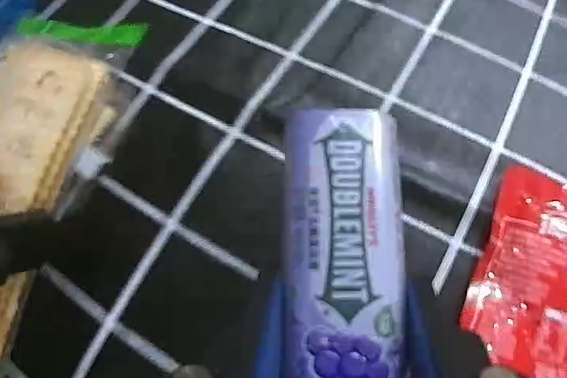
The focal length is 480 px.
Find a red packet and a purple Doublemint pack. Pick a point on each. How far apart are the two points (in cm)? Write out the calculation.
Red packet: at (548, 277), depth ≈ 17.0 cm
Purple Doublemint pack: at (343, 207), depth ≈ 11.3 cm
Gap across the image ≈ 8.6 cm
Depth gap = 17.0 - 11.3 = 5.7 cm
Distance = √(gap across the image² + depth gap²) = √(8.6² + 5.7²) = 10.3 cm
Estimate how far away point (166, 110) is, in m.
0.207
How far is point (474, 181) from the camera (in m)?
0.194
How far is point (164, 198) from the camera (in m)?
0.189
